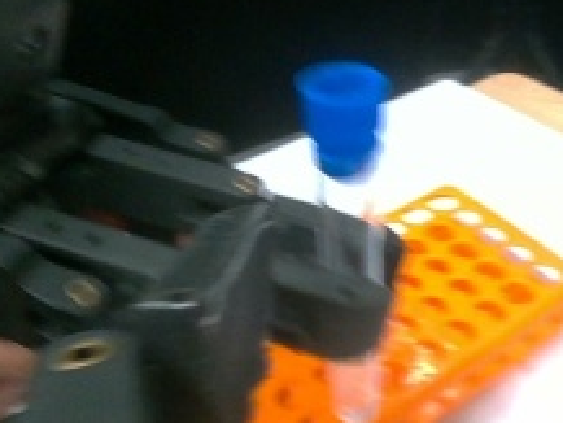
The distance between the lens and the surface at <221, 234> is 9.3 centimetres.
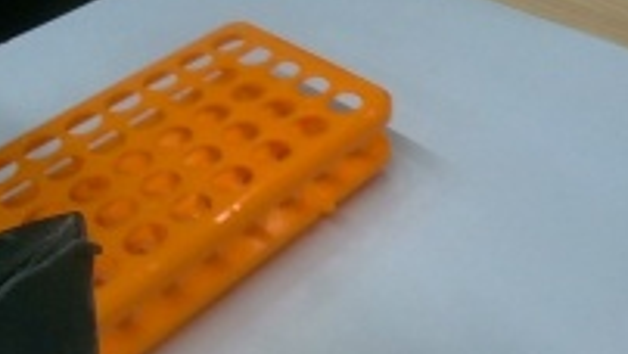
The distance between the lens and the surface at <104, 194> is 29.3 centimetres.
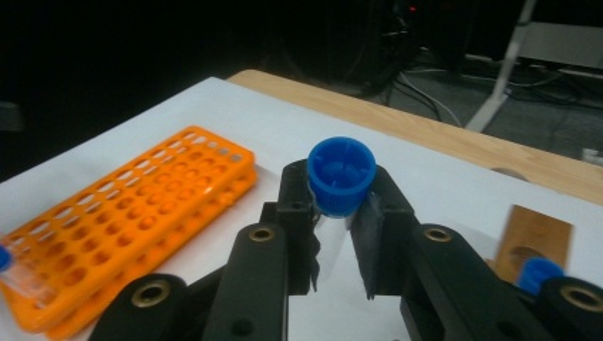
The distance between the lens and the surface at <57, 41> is 87.1 centimetres.
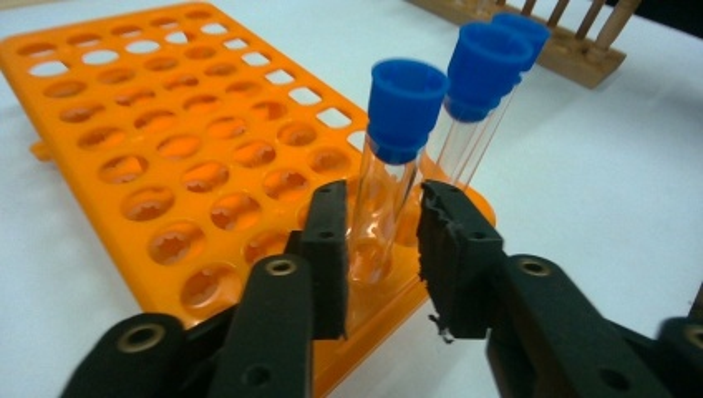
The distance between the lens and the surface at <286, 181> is 14.7 centimetres.
